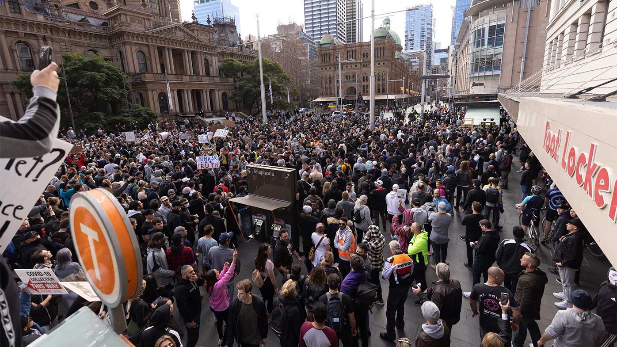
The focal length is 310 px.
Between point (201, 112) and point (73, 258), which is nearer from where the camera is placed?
point (73, 258)

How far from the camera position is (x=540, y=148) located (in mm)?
6484

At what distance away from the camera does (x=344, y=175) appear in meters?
10.6

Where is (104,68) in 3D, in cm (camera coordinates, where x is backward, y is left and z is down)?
(-3206, 2116, -1091)

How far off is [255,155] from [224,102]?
43.2m

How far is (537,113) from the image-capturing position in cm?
698

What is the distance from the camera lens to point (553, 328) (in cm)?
386

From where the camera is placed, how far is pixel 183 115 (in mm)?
45500

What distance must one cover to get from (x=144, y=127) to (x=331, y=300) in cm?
3661

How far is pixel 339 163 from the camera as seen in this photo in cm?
1198

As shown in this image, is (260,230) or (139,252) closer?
(139,252)

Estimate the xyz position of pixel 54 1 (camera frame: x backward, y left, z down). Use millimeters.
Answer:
(-39281, 32271, -21908)

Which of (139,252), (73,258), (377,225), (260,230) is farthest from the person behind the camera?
(377,225)

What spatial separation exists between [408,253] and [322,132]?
17.4m

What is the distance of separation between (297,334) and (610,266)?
7.27 m

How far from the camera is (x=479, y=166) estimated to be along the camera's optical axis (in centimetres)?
1224

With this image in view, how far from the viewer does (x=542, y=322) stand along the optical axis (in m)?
5.36

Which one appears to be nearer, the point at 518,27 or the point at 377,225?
the point at 377,225

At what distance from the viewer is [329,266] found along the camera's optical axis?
5039 mm

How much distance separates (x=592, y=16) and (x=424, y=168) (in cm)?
992

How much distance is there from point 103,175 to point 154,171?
1.54 m

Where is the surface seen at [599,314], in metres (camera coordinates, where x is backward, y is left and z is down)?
(-4.34, -4.10, 1.99)

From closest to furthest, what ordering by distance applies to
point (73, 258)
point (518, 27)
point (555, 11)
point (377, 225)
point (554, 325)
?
1. point (554, 325)
2. point (73, 258)
3. point (377, 225)
4. point (555, 11)
5. point (518, 27)
